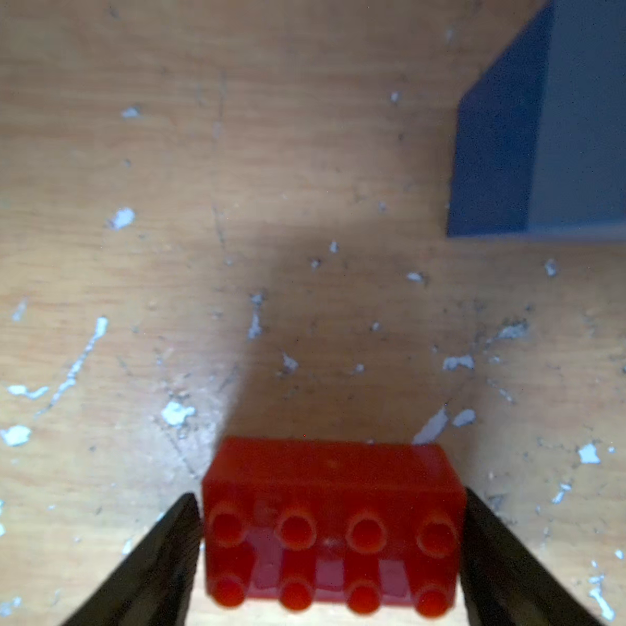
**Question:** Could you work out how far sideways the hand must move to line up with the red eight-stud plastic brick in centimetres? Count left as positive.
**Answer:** -0.3

